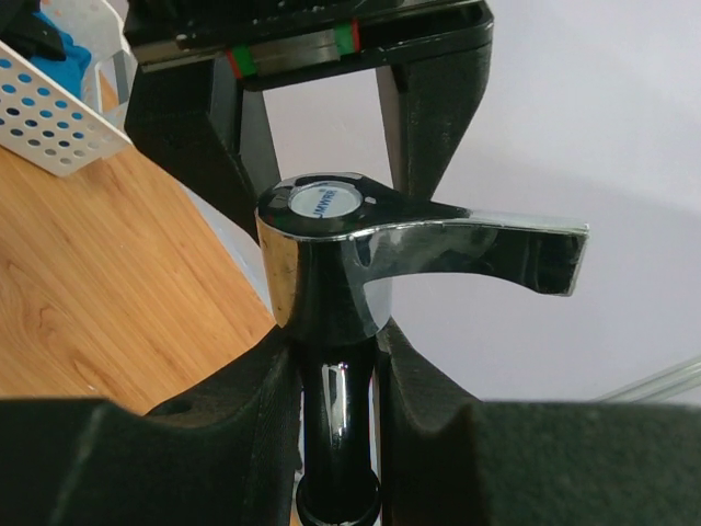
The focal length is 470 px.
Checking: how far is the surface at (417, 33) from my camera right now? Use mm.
105
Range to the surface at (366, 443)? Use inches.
4.3
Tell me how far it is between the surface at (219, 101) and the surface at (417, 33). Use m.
0.054
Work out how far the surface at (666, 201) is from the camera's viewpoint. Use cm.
68.6
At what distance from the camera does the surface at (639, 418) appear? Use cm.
3.3
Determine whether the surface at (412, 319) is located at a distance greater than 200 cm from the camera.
No.
